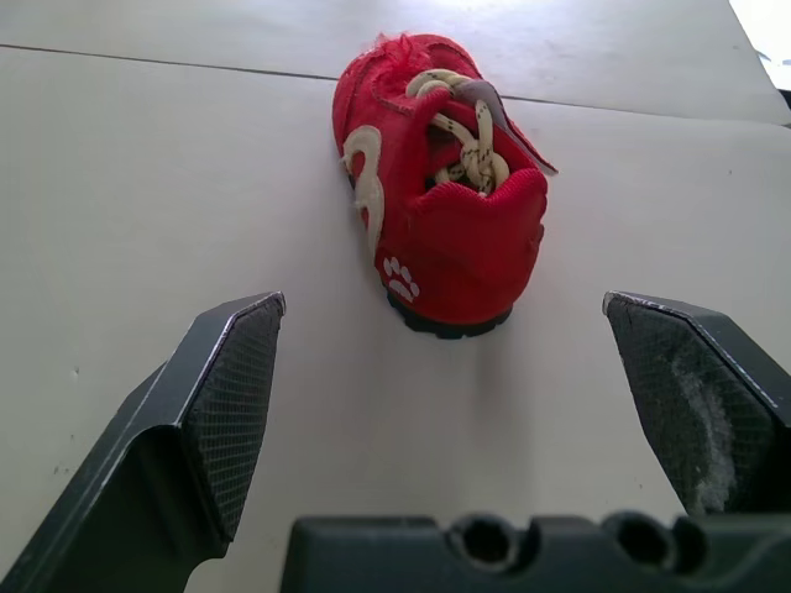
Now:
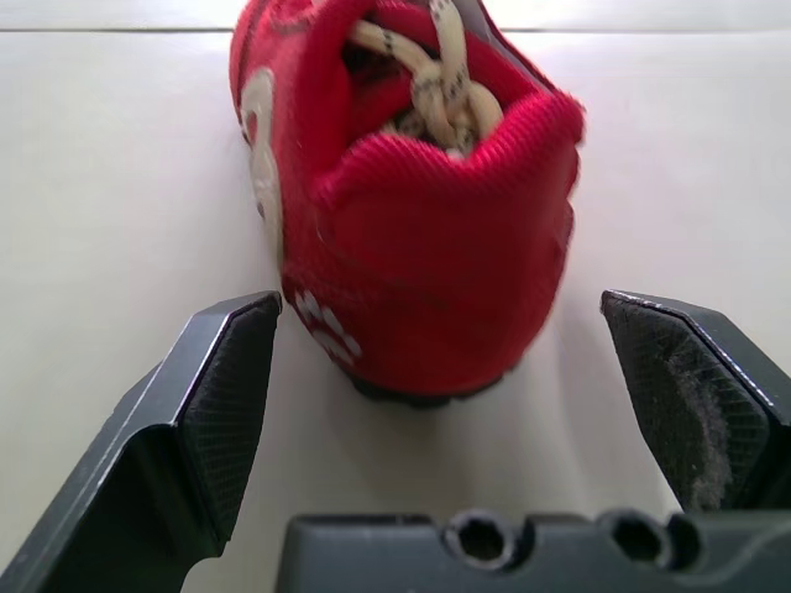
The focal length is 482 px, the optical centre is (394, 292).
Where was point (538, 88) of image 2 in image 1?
[530, 159]
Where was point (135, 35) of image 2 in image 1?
[253, 73]
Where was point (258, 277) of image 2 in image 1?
[347, 251]
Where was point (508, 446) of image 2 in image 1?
[494, 362]
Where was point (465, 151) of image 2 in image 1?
[487, 189]
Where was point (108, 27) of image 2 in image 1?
[233, 65]
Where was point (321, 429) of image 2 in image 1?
[386, 340]
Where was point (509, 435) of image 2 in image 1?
[495, 356]
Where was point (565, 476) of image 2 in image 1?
[525, 380]
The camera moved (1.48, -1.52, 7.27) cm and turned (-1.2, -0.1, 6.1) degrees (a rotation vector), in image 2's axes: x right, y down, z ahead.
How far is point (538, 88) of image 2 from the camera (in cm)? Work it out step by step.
Match in image 1: (530, 159)
Lens distortion: small
Without the rotation = (530, 159) rotated by (1.2, 0.1, -6.1) degrees = (516, 134)
Disparity in y = 134 - 88 = 46 px
Pixels from centre = 134 - 292 = -158 px
Depth = (focal length * move down - pixels from centre * move ahead) / disparity = (482 * (-1.52) - (-158) * 7.27) / 46 = (-732.64 - (-1148.66)) / 46 = 416.02 / 46 = 9.0 cm
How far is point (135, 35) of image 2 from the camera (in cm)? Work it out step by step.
Match in image 1: (253, 73)
Lens distortion: small
Without the rotation = (253, 73) rotated by (1.2, 0.1, -6.1) degrees = (229, 77)
Disparity in x = 229 - 135 = 94 px
Pixels from centre = 229 - 394 = -165 px
Depth = (focal length * move right - pixels from centre * move ahead) / disparity = (482 * 1.48 - (-165) * 7.27) / 94 = (713.36 - (-1199.55)) / 94 = 1912.91 / 94 = 20.4 cm
